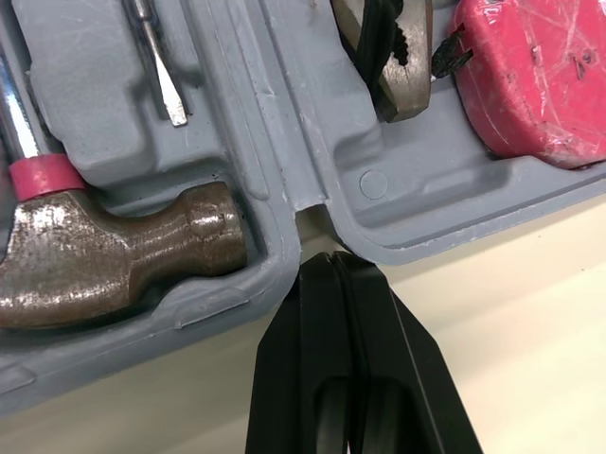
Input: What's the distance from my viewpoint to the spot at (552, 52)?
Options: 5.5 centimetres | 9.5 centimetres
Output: 9.5 centimetres
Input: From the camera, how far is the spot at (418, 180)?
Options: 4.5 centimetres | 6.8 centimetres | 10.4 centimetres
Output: 10.4 centimetres
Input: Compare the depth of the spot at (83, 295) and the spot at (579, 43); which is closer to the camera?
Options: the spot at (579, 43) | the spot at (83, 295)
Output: the spot at (83, 295)
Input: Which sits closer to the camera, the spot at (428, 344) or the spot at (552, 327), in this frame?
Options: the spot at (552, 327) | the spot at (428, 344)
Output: the spot at (428, 344)
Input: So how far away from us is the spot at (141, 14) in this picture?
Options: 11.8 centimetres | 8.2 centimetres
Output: 8.2 centimetres
